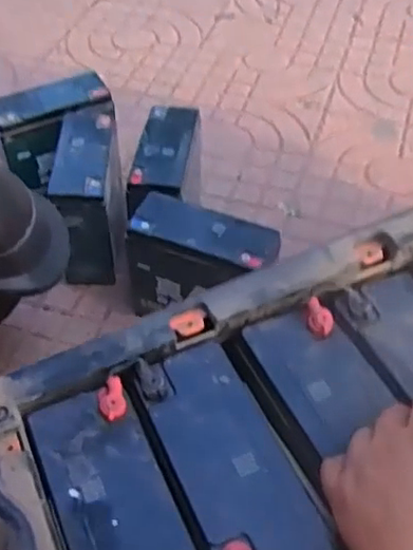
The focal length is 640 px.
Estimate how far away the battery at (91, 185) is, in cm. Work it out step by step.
Edges: (76, 111), (96, 284)
True size ~ 25.3 cm
Size in the image = sqrt((96 - 76)**2 + (284 - 111)**2) = 174 px
Depth = focal length * true size / size in the image = 640 * 25.3 / 174 = 93.1 cm
